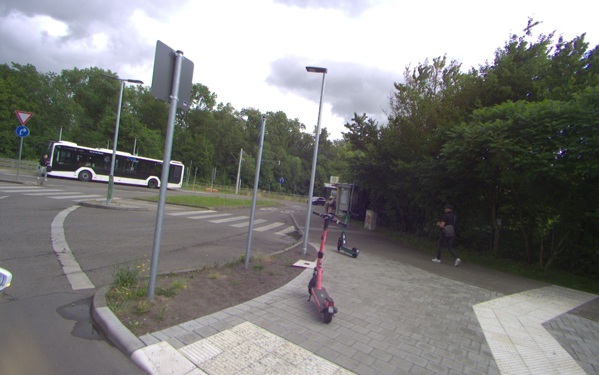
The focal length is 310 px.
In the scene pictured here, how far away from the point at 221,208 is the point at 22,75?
66.0 m

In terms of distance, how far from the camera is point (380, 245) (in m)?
12.9

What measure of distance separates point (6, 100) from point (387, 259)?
74081mm

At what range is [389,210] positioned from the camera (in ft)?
64.7

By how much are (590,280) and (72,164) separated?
3272 centimetres

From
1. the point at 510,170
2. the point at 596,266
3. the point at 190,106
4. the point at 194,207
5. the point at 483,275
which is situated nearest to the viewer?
the point at 190,106

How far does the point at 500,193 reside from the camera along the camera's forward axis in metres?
12.5

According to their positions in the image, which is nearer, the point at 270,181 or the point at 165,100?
the point at 165,100

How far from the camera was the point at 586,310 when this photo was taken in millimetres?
5749

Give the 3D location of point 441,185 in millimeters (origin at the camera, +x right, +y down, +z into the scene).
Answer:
(5838, -411, 12739)

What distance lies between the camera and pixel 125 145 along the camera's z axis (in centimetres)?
5157

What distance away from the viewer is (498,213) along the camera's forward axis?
13.9 meters

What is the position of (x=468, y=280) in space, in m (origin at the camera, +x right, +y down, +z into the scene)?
(3.99, 1.93, 7.32)

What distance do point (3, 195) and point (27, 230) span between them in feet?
26.0

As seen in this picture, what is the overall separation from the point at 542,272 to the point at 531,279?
1.37m

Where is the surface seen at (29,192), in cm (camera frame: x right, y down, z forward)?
(-1266, -14, 1436)

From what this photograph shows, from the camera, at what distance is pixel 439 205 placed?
1355 centimetres

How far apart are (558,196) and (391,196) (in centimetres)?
900

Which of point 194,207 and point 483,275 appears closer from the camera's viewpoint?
point 483,275

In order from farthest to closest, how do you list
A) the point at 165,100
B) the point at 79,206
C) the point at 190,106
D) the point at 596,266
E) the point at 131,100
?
the point at 131,100, the point at 79,206, the point at 596,266, the point at 190,106, the point at 165,100

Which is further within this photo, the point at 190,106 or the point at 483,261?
the point at 483,261

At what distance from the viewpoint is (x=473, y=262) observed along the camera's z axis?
1044 centimetres

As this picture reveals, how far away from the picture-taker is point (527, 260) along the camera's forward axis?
1225 centimetres
